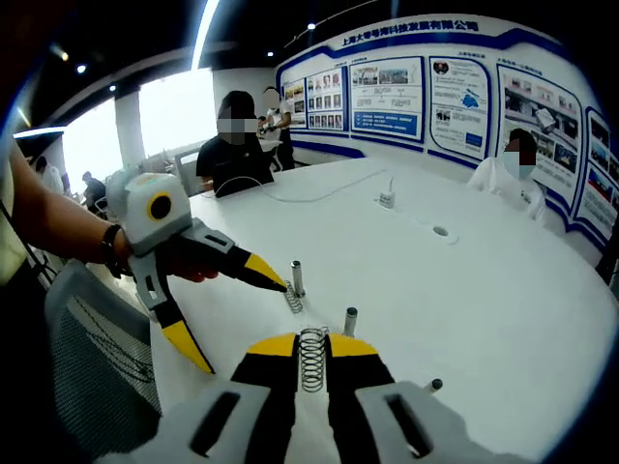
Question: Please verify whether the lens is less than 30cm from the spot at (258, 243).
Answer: no

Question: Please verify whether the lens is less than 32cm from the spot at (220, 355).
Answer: yes

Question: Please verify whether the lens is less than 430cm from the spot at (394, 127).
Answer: yes

